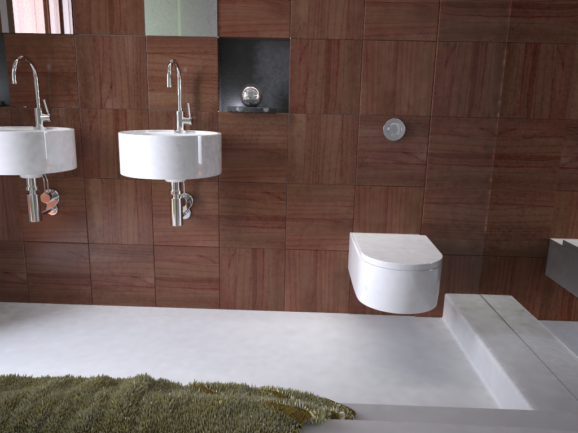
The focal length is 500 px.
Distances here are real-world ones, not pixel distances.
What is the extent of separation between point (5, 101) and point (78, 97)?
16.5 inches

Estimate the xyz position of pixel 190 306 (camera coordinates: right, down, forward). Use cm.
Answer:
(-48, 44, 246)

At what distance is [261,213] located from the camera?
7.70ft

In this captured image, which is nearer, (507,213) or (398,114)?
(507,213)

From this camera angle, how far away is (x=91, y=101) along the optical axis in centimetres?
226

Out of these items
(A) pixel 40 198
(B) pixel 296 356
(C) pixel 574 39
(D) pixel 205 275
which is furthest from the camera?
(D) pixel 205 275

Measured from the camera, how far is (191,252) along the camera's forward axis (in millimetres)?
2399

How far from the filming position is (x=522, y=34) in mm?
1984

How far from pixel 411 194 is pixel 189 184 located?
1030 millimetres

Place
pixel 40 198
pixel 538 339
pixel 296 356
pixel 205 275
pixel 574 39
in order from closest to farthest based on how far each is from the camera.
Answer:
pixel 574 39
pixel 538 339
pixel 296 356
pixel 40 198
pixel 205 275

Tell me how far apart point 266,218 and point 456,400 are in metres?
1.12

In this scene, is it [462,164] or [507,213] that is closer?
[507,213]

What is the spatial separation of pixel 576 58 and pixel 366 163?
922 millimetres

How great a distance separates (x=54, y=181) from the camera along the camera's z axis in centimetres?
234

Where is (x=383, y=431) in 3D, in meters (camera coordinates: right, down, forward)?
(0.15, 0.34, 0.80)

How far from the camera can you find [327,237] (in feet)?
7.76

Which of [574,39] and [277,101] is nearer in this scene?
[574,39]

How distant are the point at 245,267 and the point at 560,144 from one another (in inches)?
55.9

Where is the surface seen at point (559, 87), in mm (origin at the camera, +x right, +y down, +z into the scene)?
(912, -435, 1690)

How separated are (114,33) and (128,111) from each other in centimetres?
34

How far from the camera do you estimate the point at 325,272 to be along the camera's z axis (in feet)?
7.88

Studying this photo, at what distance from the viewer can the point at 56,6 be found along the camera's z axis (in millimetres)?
2170

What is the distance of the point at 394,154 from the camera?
2.27 m
